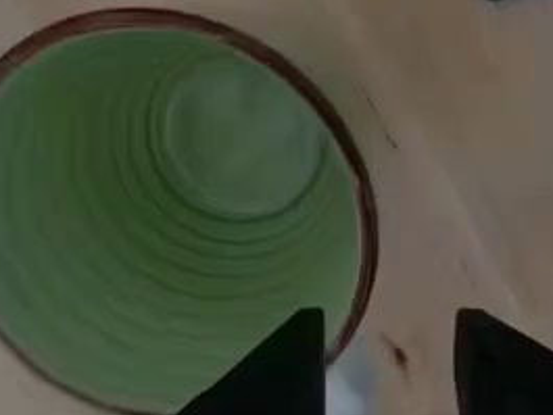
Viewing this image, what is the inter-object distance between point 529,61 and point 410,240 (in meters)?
0.07

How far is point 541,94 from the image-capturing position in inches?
8.55

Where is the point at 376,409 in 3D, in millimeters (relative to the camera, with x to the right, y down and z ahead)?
(40, 80, 261)

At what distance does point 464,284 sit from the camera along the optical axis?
240 mm

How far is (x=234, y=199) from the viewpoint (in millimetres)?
241

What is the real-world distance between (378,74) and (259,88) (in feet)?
0.13

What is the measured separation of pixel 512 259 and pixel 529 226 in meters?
0.01

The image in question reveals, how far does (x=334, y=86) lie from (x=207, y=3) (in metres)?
0.05

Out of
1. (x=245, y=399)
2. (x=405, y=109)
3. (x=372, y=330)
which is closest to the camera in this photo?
(x=245, y=399)

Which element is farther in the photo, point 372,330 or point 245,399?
point 372,330

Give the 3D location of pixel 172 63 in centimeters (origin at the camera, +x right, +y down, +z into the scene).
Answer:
(-3.4, -4.7, 22.7)

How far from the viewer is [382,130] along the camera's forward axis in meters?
0.23

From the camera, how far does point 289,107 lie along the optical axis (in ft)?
0.75

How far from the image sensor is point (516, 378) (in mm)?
77

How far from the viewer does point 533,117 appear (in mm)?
220

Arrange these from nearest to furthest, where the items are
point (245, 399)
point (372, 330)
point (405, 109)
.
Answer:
1. point (245, 399)
2. point (405, 109)
3. point (372, 330)

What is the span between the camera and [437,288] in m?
0.24

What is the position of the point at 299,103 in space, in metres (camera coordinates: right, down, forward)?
(0.008, -0.035, 0.228)

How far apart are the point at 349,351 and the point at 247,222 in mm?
64

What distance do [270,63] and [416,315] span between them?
0.344 ft

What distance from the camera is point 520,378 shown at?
0.251 ft

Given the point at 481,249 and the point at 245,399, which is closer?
the point at 245,399
